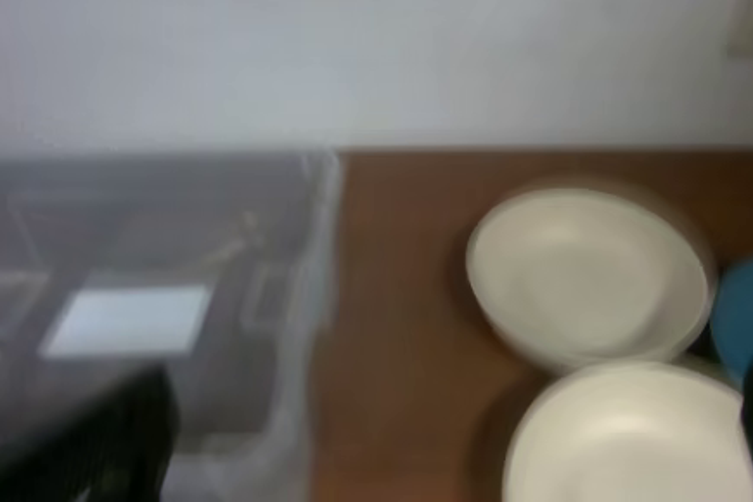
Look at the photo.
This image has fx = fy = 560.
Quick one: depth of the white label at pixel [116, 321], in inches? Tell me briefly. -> The white label at pixel [116, 321] has a depth from the camera of 19.3 in.
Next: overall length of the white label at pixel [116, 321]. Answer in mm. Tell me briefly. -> Measured end to end, the white label at pixel [116, 321] is approximately 126 mm.
